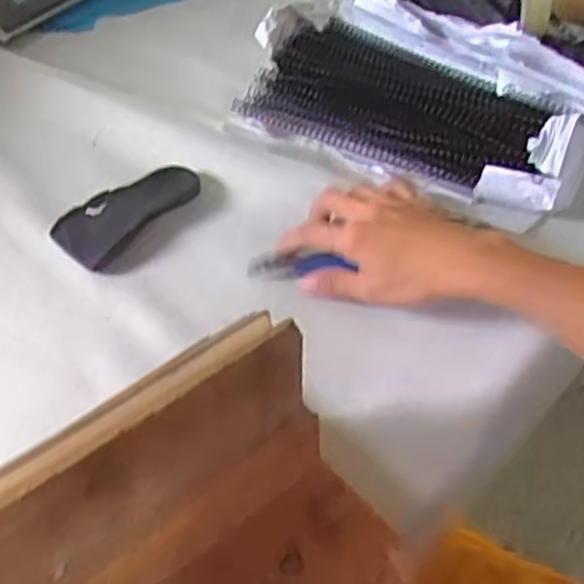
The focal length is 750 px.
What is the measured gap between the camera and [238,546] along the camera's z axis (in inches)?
15.73

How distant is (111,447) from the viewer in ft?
1.05

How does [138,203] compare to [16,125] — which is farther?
[16,125]

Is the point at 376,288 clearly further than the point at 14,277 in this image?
No

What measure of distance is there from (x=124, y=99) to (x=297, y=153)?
0.18m

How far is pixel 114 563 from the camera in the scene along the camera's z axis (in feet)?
1.19

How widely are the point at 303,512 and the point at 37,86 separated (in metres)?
0.48

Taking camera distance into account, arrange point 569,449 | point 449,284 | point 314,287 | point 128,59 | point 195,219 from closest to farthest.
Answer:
point 449,284, point 314,287, point 195,219, point 128,59, point 569,449

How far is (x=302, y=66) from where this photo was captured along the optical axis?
68.3 cm

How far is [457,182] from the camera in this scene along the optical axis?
0.60 m

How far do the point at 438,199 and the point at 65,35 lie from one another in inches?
16.88

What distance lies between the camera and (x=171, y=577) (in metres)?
0.39

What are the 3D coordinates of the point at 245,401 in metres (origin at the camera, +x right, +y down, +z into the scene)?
(-0.023, 0.054, 0.369)

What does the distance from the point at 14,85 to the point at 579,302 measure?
1.748 ft

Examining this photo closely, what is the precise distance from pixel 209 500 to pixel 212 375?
0.09m

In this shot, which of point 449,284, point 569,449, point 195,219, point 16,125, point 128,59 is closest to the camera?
point 449,284

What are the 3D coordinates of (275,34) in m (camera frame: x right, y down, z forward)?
(-0.015, -0.232, 0.683)

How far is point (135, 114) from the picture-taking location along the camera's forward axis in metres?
0.68

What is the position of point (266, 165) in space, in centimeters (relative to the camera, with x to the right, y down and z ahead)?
(-2.1, -10.5, 62.9)

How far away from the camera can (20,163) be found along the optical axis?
2.091ft

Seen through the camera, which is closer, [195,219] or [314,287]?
[314,287]

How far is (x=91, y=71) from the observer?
0.72 metres

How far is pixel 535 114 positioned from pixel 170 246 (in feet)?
0.98
